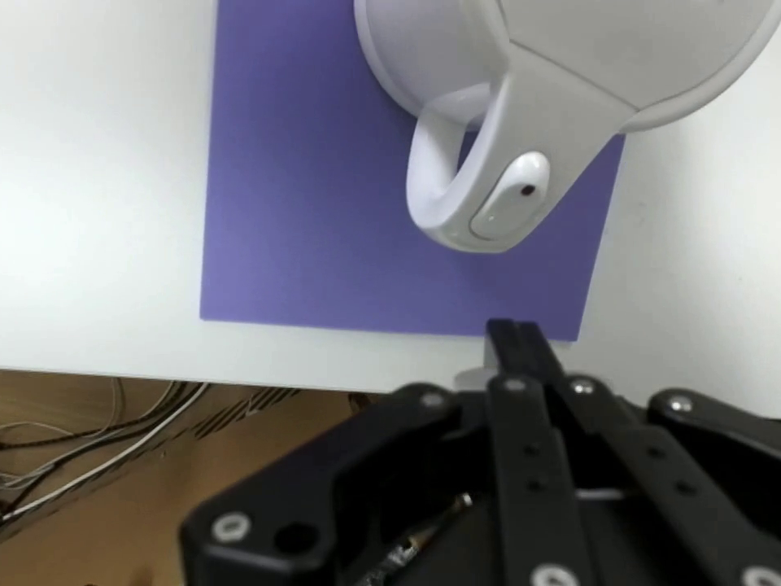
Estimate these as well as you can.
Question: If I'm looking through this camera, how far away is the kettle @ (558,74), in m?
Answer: It's about 0.190 meters away.

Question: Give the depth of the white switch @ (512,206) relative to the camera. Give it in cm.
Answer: The white switch @ (512,206) sits about 20.6 centimeters away.

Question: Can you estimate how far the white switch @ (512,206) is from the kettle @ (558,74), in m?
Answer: 0.044 meters

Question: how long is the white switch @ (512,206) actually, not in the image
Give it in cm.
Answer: I make the white switch @ (512,206) about 3.7 centimeters.

